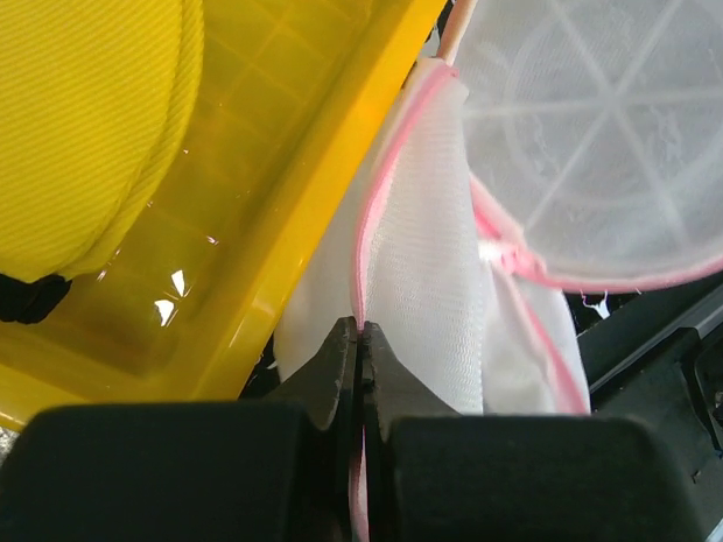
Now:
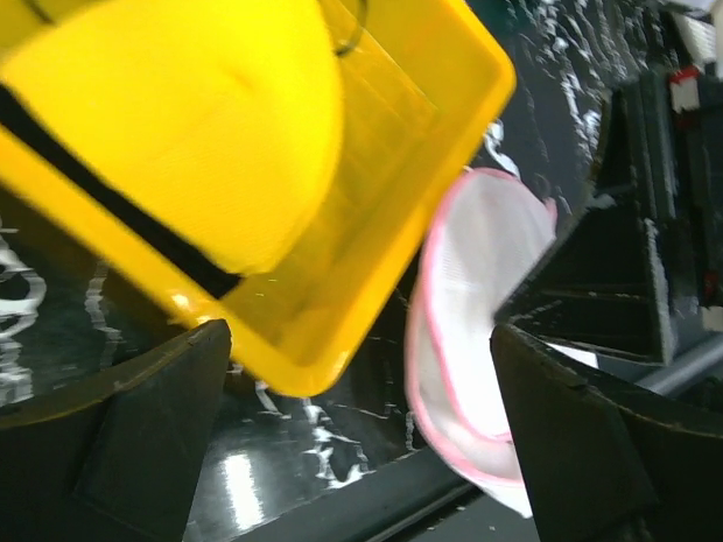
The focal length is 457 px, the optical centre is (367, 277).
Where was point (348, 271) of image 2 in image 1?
[257, 240]
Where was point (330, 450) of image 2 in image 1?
hidden
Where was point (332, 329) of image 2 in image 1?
[215, 346]
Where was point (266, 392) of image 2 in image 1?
hidden
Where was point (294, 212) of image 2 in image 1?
[131, 166]
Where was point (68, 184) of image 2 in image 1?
out of view
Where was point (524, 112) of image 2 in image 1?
out of view
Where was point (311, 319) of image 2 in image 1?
[210, 319]
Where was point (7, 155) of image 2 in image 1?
out of view
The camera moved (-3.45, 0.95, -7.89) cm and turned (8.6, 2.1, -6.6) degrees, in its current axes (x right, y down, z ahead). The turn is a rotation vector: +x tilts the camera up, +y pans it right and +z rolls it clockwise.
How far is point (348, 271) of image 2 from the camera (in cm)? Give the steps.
Same point in image 1: (257, 240)
Lens distortion: small
Without the rotation = (257, 240) rotated by (-8.6, -2.1, 6.6) degrees = (241, 295)
Parallax in x = 241 − 348 = -107 px
Pixels from centre = 241 − 367 = -126 px
Depth = (focal length × move right − pixels from centre × move ahead) ÷ parallax = (457 × (-3.45) − (-126) × (-7.89)) ÷ (-107) = (-1576.65 − 994.14) ÷ (-107) = -2570.79 ÷ (-107) = 24.0 cm
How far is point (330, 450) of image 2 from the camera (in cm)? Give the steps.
Same point in image 1: hidden, so can't triangulate
Depth ≈ 24.6 cm
